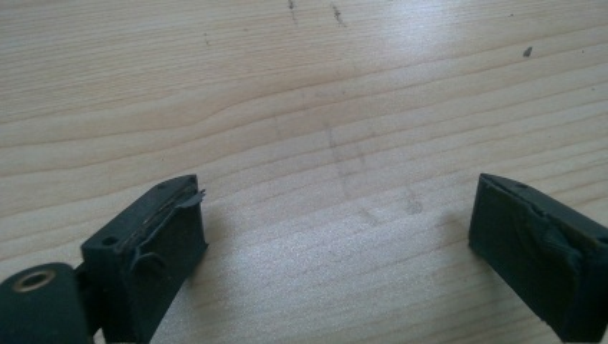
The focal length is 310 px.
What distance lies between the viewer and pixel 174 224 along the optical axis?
0.07 metres

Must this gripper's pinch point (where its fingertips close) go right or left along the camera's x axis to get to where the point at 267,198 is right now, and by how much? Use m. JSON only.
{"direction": "left", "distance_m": 0.023}

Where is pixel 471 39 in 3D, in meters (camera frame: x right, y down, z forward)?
(0.078, -0.062, 0.144)

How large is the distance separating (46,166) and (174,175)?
0.159 ft

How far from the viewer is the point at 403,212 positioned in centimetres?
10.8

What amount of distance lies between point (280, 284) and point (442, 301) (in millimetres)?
50

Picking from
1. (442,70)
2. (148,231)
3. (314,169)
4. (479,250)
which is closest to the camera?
(148,231)

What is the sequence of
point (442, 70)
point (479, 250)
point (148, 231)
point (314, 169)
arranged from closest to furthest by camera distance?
point (148, 231)
point (479, 250)
point (314, 169)
point (442, 70)

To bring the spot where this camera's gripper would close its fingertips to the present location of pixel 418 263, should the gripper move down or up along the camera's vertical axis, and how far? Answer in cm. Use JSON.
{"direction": "down", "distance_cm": 2.2}

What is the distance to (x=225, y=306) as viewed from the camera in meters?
0.10

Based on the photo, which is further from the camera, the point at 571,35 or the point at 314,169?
the point at 571,35

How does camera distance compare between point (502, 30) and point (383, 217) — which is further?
point (502, 30)

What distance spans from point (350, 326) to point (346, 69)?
101 mm

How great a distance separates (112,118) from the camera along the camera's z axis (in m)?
0.12

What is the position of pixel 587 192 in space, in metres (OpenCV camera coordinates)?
(0.101, 0.007, 0.110)

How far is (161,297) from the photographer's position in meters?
0.07

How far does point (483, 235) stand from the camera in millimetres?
85

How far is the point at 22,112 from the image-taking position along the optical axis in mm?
125

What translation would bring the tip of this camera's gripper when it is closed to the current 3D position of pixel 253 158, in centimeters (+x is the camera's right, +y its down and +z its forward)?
(-2.9, -1.3, 0.3)

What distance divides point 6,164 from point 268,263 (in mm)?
105

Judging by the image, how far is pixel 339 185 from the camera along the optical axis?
4.41 inches

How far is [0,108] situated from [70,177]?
4.9cm

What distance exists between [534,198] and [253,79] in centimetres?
10.8

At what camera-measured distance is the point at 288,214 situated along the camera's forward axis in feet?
0.35

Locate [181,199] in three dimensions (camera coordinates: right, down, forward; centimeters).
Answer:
(-3.1, 0.7, 7.9)

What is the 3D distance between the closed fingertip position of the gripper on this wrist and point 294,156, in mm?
19

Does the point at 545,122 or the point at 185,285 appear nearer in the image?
the point at 185,285
